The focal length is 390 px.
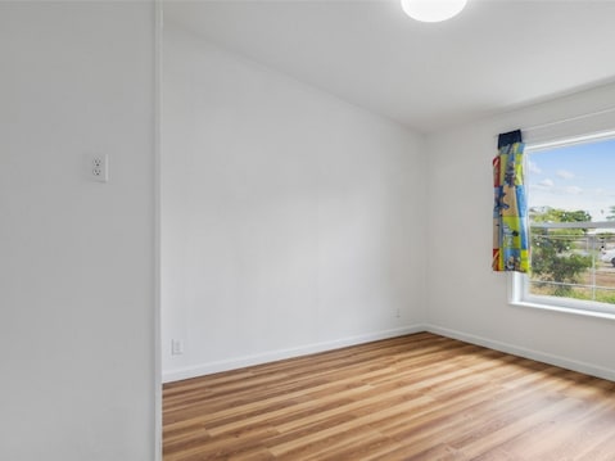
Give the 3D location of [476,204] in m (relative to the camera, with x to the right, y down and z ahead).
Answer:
(1.86, -0.28, 4.14)

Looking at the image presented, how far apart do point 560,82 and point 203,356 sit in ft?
12.5

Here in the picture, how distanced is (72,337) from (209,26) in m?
2.65

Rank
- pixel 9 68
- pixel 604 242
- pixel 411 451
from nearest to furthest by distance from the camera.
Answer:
pixel 9 68
pixel 411 451
pixel 604 242

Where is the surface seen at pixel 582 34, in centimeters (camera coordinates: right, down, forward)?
(187, -133, 253)

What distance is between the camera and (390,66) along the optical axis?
3.38 m

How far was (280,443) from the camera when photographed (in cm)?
218

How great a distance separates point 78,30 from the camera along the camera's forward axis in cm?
156

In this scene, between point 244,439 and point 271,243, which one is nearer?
point 244,439

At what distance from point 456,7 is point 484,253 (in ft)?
8.78

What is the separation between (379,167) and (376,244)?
0.89 metres

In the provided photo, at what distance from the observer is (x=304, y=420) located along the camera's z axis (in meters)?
2.45

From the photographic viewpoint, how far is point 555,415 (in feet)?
8.04

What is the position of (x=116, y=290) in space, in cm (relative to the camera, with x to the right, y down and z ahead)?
(-77, 25, 162)

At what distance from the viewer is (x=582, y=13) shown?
2.36 meters

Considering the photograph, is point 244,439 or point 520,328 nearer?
point 244,439

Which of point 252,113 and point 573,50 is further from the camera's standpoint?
point 252,113

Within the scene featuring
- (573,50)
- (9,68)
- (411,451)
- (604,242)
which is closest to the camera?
(9,68)

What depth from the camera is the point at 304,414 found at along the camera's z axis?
2.54m

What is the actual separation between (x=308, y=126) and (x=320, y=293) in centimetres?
170

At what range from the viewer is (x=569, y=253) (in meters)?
3.48

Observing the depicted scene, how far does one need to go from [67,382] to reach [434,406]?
2190 mm

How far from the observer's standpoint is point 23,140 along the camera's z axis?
1468 millimetres
